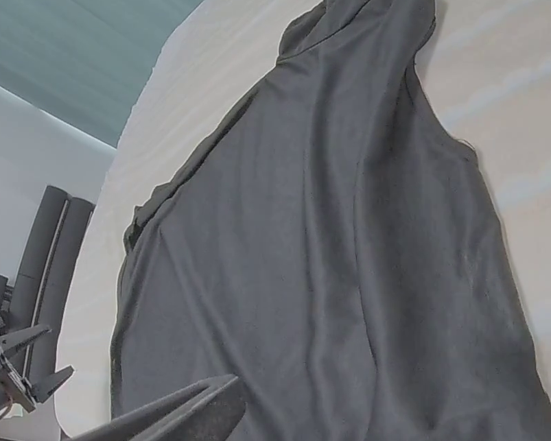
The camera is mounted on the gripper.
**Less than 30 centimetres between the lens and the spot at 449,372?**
yes

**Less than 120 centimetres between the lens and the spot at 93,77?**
no

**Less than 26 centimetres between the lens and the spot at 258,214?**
no

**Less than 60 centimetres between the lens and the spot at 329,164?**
yes

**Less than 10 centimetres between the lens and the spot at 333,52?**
no

